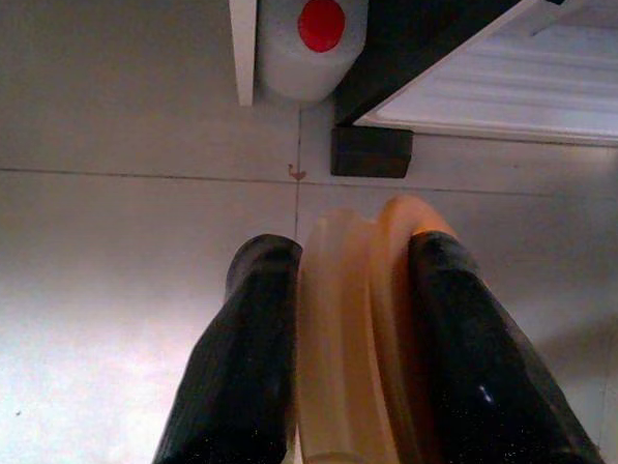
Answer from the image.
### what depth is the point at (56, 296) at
About 58.3 centimeters

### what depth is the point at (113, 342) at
About 59.9 centimeters

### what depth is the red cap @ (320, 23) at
About 39.2 centimeters

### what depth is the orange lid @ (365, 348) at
About 6.9 centimeters

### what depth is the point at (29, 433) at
About 60.5 centimeters

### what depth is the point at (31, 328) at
About 58.6 centimeters

